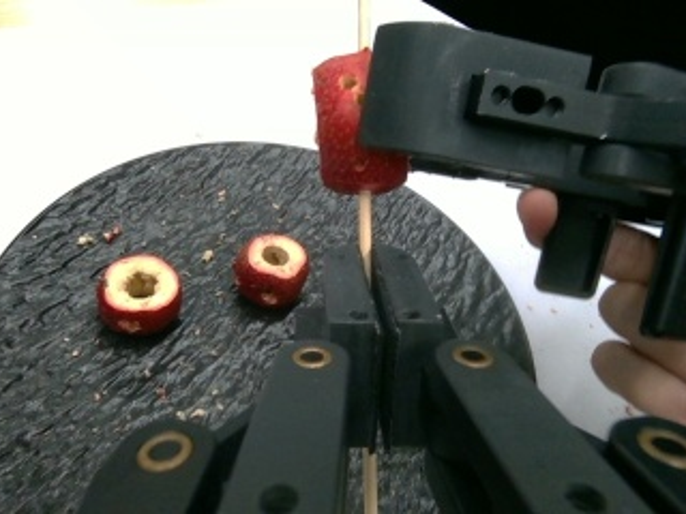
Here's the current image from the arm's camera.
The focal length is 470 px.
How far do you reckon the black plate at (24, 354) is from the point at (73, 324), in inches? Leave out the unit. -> 0.7
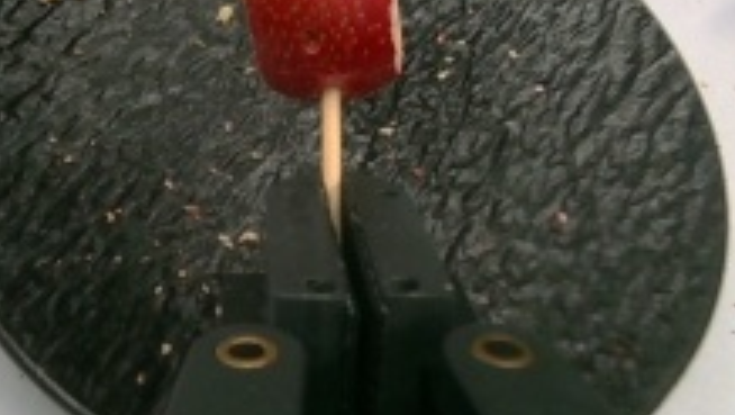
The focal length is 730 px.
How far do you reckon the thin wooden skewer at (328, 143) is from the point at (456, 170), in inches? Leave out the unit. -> 4.3
